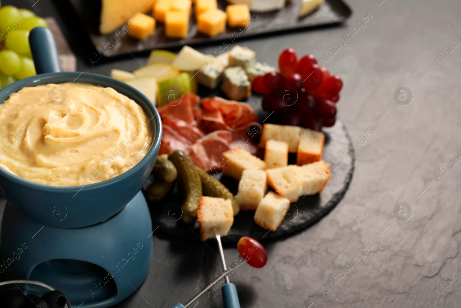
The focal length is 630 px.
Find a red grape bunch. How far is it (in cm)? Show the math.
Location: (300, 92)
Opposite edges: (258, 76), (336, 109)
Size in the image = √((336 − 258)² + (109 − 76)²) = 85 px
Actual size ≈ 9.3 cm
Distance from the camera = focal length × actual size / size in the image = 630 × 9.3 / 85 = 68.9 cm
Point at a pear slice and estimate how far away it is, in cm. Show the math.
Location: (158, 71)
Opposite edges: (132, 71), (180, 72)
Size in the image = √((180 − 132)² + (72 − 71)²) = 48 px
Actual size ≈ 5.5 cm
Distance from the camera = focal length × actual size / size in the image = 630 × 5.5 / 48 = 72.2 cm
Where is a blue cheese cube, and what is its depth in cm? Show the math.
Location: (236, 83)
Opposite edges: (229, 67), (242, 99)
Size in the image = √((242 − 229)² + (99 − 67)²) = 35 px
Actual size ≈ 4.0 cm
Distance from the camera = focal length × actual size / size in the image = 630 × 4.0 / 35 = 72.0 cm
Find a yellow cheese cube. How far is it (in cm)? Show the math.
Location: (211, 22)
Opposite edges: (197, 28), (225, 16)
Size in the image = √((225 − 197)² + (28 − 16)²) = 30 px
Actual size ≈ 4.0 cm
Distance from the camera = focal length × actual size / size in the image = 630 × 4.0 / 30 = 84.0 cm
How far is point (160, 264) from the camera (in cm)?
58.7
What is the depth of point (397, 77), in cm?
82.1
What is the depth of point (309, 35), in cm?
86.3
